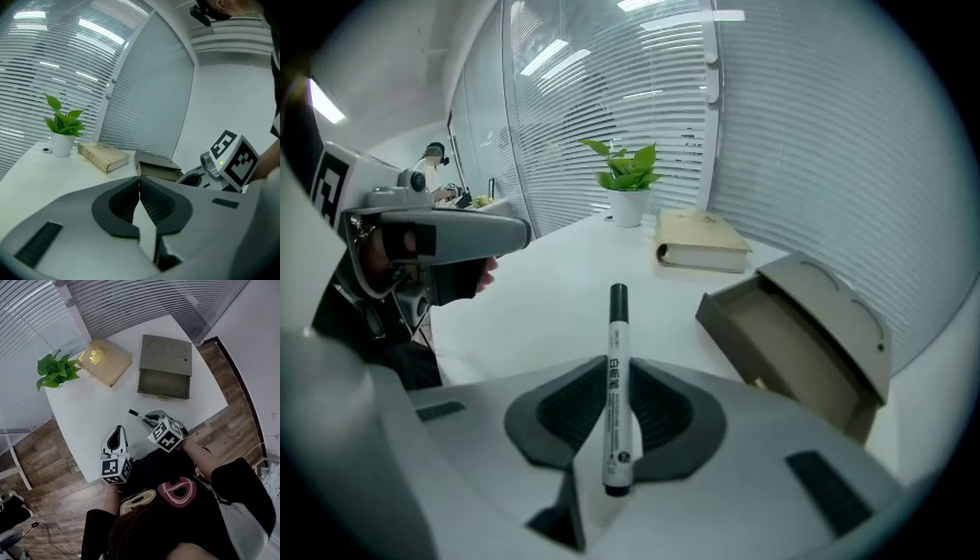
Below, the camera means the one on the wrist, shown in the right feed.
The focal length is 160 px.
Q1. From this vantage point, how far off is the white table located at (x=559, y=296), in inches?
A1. 9.1 inches

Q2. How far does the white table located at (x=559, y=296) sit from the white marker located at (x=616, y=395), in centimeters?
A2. 17.0 centimeters

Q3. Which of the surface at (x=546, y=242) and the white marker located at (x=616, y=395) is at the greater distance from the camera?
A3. The surface at (x=546, y=242)

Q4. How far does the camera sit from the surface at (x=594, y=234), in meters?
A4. 0.400 meters

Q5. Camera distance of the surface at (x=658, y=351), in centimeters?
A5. 16.4 centimeters

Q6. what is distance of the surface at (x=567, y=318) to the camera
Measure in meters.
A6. 0.201 meters

